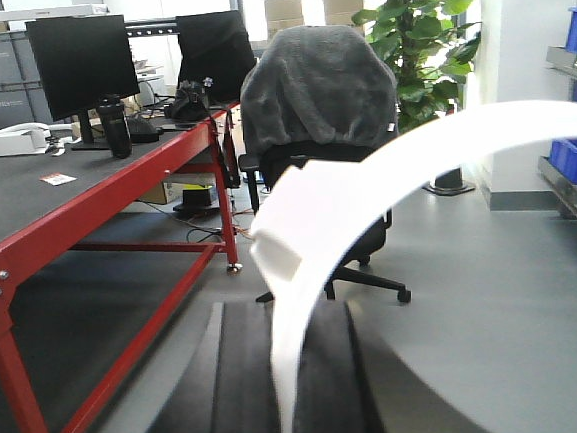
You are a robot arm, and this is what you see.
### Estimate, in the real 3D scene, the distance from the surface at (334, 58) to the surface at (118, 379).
Best guess: 4.7 ft.

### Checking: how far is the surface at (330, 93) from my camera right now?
It's about 6.6 ft away.

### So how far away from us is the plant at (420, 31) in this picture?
About 9.1 ft.

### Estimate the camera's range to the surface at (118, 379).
Maybe 5.4 ft.

